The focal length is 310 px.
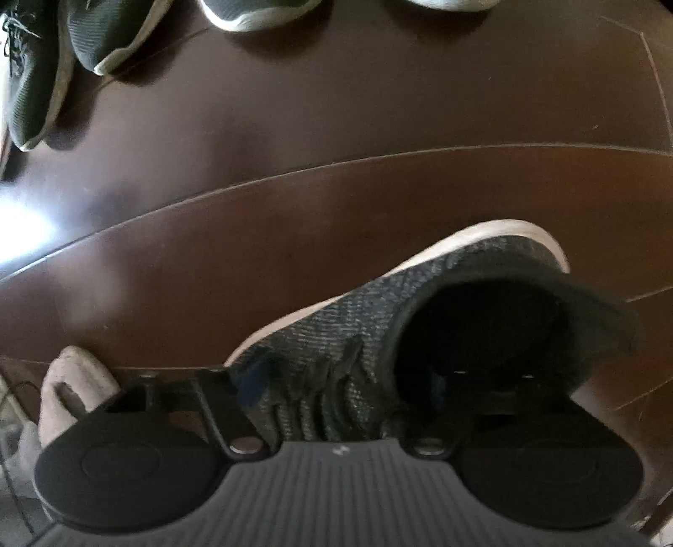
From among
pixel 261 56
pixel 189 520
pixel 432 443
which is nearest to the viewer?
pixel 189 520

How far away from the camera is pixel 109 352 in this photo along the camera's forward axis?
260mm

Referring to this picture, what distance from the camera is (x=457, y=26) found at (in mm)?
148

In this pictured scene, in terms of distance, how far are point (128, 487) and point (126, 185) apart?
0.801 feet

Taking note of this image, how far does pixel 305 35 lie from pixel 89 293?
296mm

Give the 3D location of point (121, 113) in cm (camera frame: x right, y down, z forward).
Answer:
(-17.7, -14.2, 18.9)

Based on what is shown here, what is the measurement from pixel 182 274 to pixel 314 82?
0.170 metres

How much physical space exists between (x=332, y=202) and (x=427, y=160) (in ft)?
0.221

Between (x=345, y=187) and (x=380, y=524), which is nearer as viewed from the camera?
(x=380, y=524)

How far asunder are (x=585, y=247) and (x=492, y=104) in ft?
0.418

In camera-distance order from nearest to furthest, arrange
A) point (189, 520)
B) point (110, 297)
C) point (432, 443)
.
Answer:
point (189, 520)
point (432, 443)
point (110, 297)

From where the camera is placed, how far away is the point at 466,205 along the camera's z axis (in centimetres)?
18.8

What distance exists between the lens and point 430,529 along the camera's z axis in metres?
0.036

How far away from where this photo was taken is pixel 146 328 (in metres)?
0.244

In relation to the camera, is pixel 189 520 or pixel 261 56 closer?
pixel 189 520

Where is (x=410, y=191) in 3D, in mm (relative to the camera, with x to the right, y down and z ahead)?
(48, -59, 190)

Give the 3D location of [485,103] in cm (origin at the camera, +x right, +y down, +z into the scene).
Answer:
(9.9, -11.8, 16.4)

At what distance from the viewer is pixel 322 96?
0.579 ft

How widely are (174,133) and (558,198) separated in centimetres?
28.3

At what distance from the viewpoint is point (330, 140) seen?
185 millimetres

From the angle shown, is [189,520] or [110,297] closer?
[189,520]

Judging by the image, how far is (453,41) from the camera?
15.3 cm

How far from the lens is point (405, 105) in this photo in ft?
0.564
